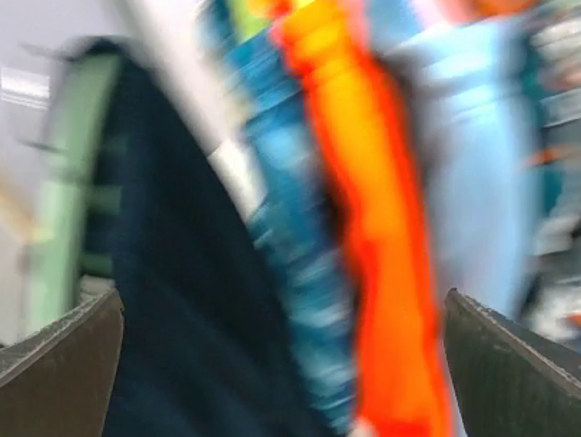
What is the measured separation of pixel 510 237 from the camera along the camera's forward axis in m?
0.327

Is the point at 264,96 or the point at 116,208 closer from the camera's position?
the point at 264,96

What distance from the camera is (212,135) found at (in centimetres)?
97.9

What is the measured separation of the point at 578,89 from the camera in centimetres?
29.7

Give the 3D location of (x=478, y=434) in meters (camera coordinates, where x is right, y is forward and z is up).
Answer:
(0.041, 0.120, -0.047)

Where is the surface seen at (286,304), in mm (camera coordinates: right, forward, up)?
(-3, 427, -66)

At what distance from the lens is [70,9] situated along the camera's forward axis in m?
0.768

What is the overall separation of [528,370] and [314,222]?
267 millimetres

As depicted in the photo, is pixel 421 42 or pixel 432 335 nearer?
pixel 421 42

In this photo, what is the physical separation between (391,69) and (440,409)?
0.278 metres

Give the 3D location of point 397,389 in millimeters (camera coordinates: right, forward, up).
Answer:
(86, 447, -137)

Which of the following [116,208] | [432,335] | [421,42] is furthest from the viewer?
[432,335]

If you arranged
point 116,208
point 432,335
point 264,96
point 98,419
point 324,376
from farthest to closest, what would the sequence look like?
point 324,376 → point 432,335 → point 116,208 → point 264,96 → point 98,419

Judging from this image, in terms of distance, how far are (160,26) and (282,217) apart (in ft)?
1.898

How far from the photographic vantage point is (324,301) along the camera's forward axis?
16.12 inches

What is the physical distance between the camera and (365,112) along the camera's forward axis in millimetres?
313

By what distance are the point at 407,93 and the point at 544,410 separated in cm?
27.5

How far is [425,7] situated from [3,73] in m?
0.599

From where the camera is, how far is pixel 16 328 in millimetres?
816

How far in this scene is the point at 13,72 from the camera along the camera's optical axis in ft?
2.374

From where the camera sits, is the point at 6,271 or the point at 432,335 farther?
the point at 6,271

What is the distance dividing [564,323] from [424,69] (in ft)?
0.728

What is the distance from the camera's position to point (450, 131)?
0.313m
